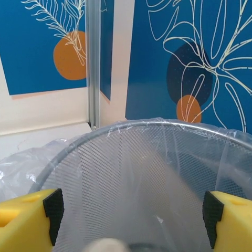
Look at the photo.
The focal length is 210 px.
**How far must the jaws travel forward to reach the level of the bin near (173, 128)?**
around 0.176 m

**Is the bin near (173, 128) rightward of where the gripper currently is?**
yes

